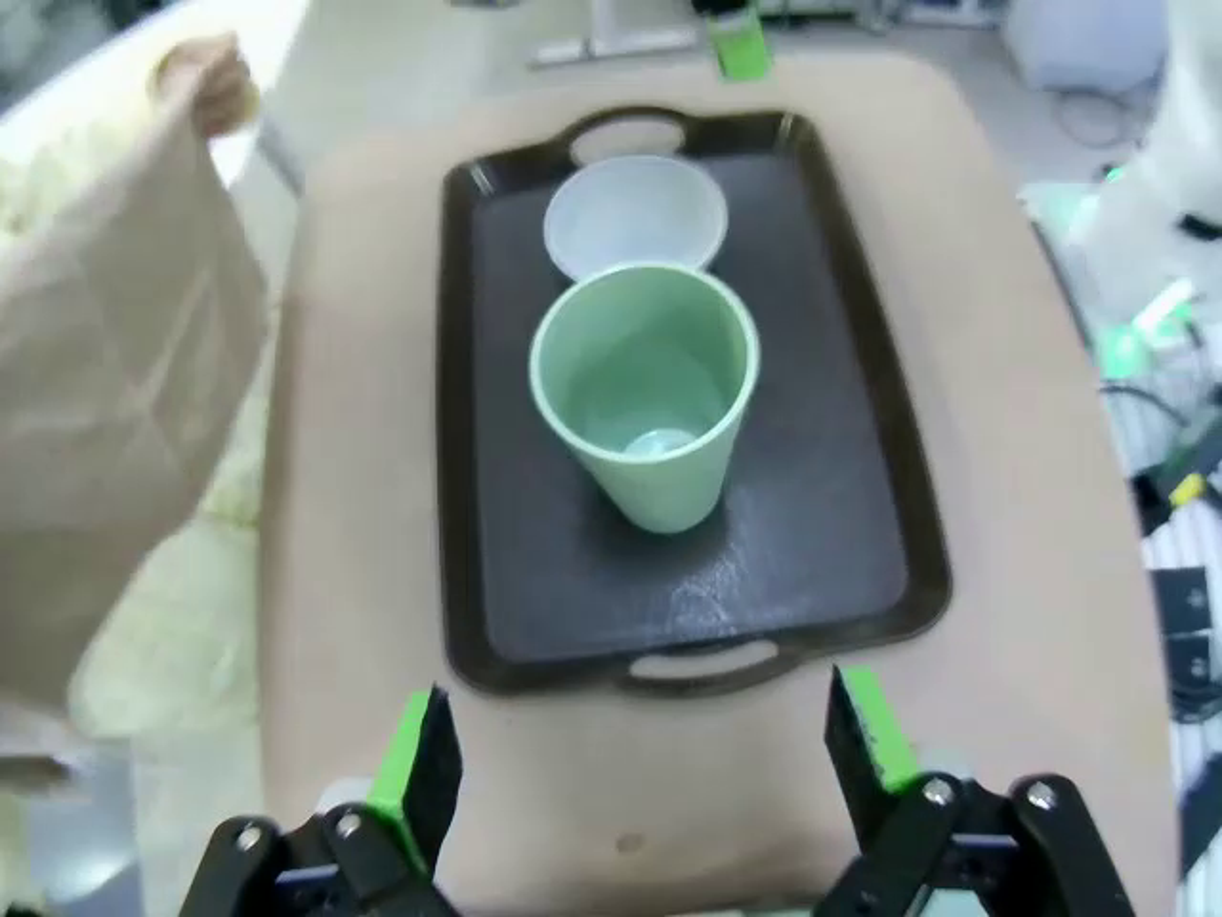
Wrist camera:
**Question:** Out of the cup seen at (646, 352) and the dark tray seen at (816, 558), which is closer in?
**Answer:** the cup

**Question:** Ignore everything else; how wide is the dark tray seen at (816, 558)?
**Answer:** roughly 28.7cm

**Question:** Calculate the distance from the dark tray seen at (816, 558) to the cup seen at (646, 352).
**Answer:** roughly 15.7cm

